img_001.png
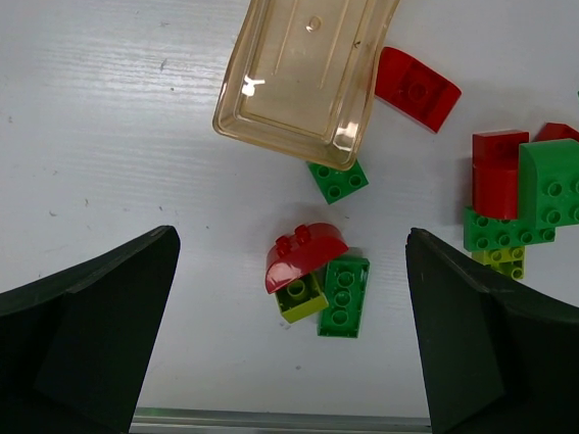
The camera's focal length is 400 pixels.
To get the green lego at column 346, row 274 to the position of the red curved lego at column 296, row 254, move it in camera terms 3.7 cm to the left, 2.0 cm up and 3.1 cm back.
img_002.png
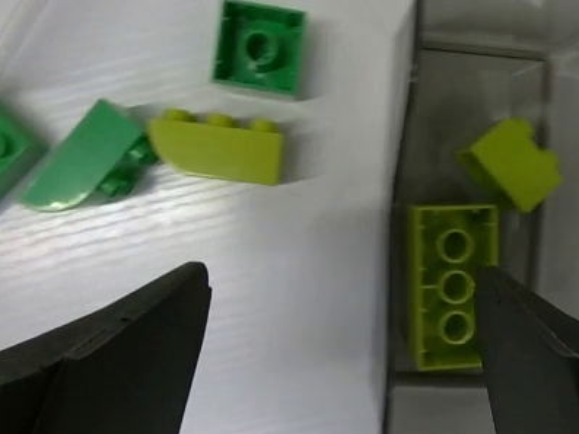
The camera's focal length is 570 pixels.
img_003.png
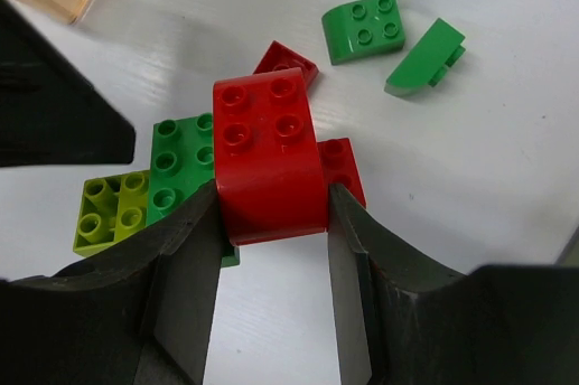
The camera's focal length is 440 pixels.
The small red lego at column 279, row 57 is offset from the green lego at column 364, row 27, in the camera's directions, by 5.2 cm to the left, 1.7 cm down and 1.0 cm forward.
